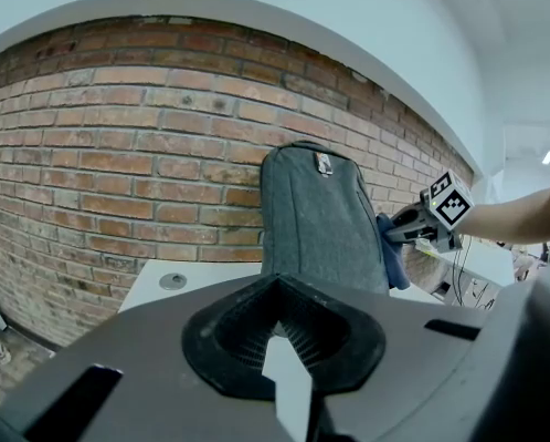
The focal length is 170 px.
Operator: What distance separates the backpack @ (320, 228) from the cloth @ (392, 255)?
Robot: Somewhere around 7.8 in.
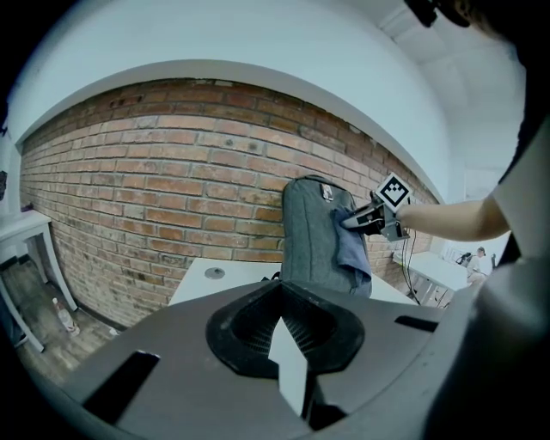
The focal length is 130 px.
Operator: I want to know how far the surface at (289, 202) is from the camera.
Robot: The depth is 14.5 in.
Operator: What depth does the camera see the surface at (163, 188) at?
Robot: Close to 14.6 in.
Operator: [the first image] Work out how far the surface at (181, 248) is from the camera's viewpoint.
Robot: The surface at (181, 248) sits about 17.4 in away.
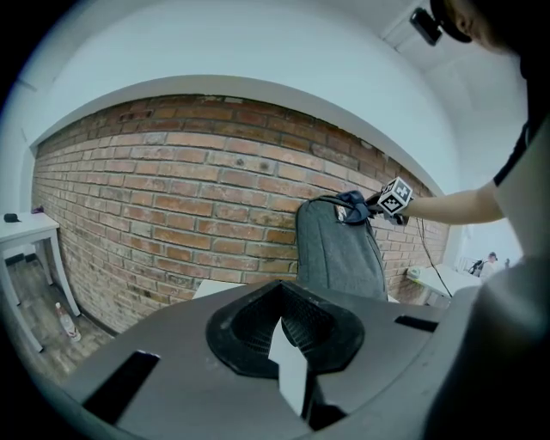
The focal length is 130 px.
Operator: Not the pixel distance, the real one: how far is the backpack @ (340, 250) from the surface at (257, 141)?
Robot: Somewhere around 17.2 in.
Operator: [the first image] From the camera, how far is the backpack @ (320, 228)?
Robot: I'd estimate 11.5 in.
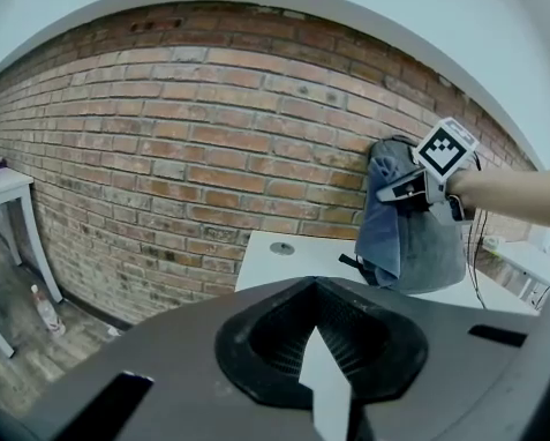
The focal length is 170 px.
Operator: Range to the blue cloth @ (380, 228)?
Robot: 11.8 in from the camera.
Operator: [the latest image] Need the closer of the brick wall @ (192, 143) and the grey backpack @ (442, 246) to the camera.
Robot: The grey backpack is in front.
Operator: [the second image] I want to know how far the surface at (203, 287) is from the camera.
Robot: It's roughly 12.4 in from the lens.
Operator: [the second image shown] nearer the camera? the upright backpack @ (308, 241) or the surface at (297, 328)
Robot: The surface at (297, 328) sits closer.
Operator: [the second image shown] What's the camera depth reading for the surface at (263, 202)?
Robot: Somewhere near 18.8 in.
